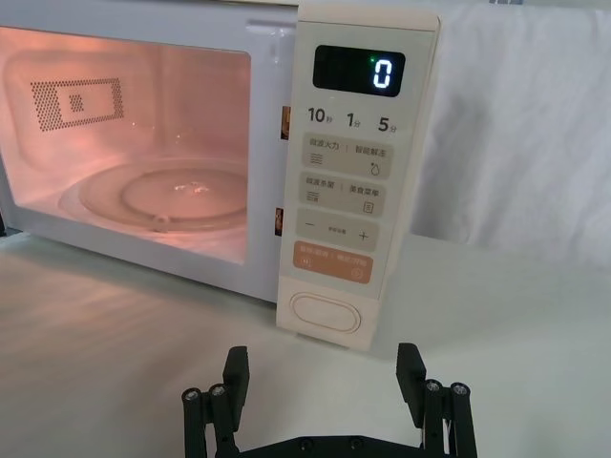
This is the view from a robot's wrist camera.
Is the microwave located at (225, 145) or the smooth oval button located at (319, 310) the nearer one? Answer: the smooth oval button
